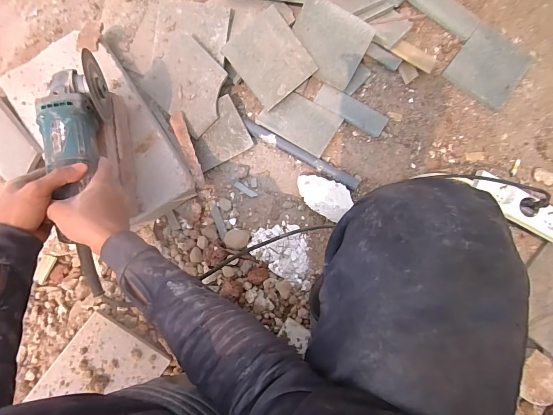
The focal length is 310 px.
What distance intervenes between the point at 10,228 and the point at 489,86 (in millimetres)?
840

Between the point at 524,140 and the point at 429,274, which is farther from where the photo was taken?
the point at 524,140

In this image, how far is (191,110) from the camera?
614 millimetres

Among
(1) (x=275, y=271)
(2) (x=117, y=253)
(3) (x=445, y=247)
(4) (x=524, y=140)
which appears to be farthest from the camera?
(4) (x=524, y=140)

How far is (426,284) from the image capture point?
17.7cm

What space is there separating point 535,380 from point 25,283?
32.08 inches

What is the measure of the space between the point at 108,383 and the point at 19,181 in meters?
0.35

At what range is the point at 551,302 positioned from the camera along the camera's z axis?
0.61m

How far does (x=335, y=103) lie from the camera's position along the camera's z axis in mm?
649

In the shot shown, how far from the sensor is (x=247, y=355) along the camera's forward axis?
292 mm

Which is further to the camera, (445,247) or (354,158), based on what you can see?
(354,158)

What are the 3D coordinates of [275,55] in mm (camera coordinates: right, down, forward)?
(-3, -300, 616)

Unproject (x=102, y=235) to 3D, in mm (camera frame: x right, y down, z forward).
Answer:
(-197, 31, 354)

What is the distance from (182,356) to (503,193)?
637 mm

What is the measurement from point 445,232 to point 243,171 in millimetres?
493

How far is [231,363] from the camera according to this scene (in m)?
0.29

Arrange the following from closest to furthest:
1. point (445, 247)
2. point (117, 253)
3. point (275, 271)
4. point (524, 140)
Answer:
point (445, 247)
point (117, 253)
point (275, 271)
point (524, 140)

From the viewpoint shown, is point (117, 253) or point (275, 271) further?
point (275, 271)

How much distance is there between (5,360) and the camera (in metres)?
0.30

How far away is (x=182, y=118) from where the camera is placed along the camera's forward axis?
1.972 ft

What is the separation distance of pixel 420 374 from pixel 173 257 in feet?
1.65

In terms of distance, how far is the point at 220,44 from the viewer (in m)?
0.62

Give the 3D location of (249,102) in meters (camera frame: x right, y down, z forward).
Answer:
(-0.058, -0.227, 0.673)
